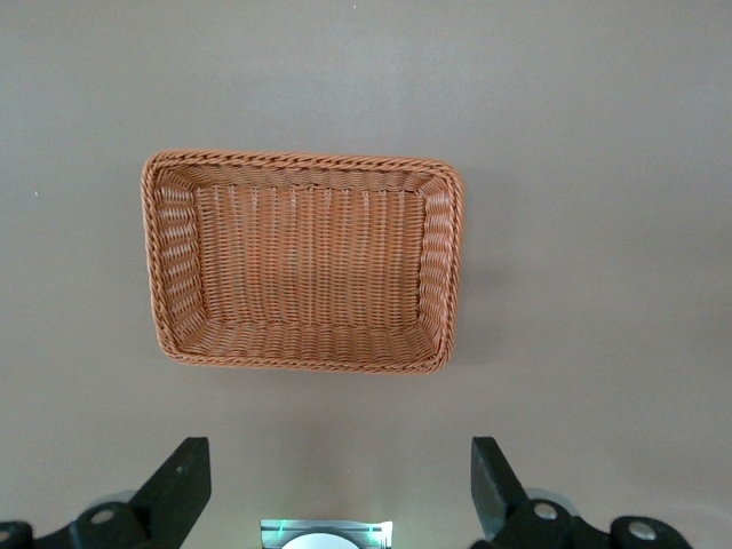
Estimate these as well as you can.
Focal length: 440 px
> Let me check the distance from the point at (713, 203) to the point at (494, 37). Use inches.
It's about 13.0 inches.
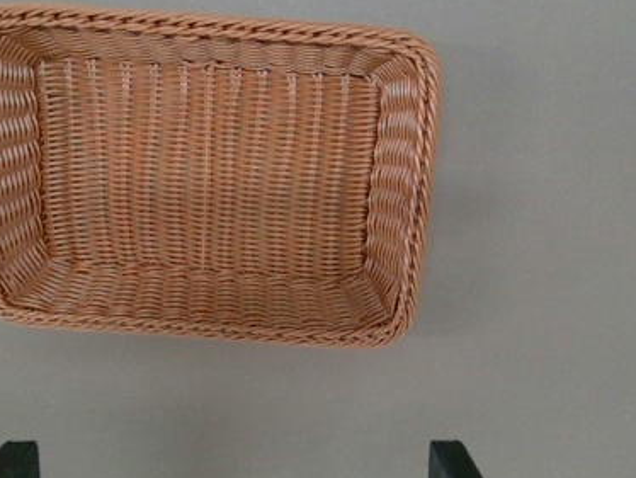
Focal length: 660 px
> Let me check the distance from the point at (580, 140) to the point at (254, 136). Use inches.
It's about 10.6 inches.
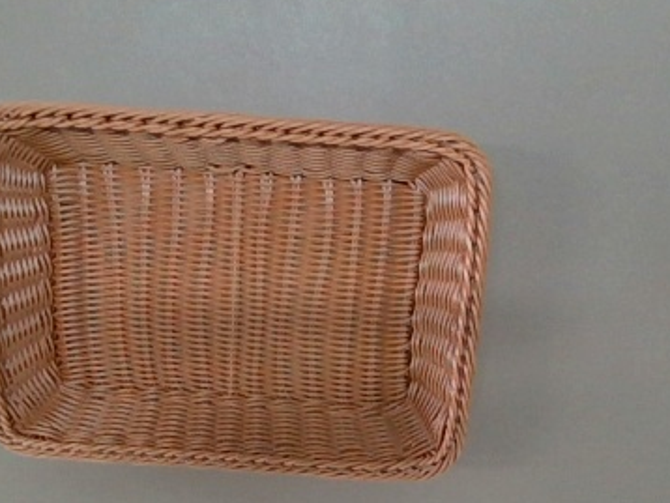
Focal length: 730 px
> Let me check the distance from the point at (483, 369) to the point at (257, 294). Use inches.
It's about 7.3 inches.
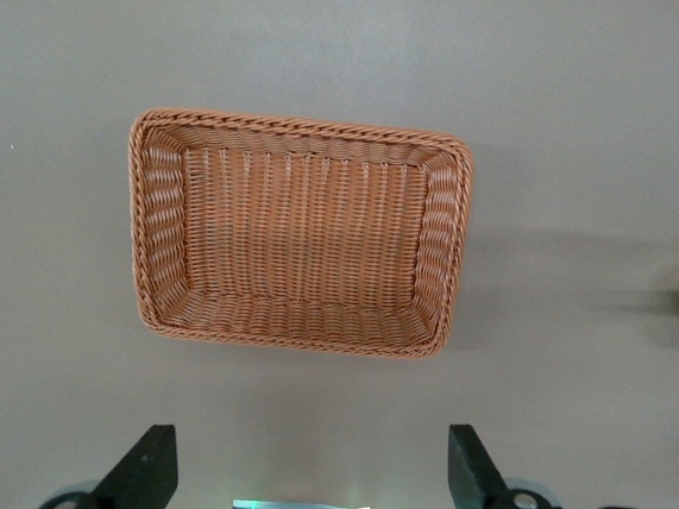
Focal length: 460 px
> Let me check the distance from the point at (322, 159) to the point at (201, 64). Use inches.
It's about 6.5 inches.
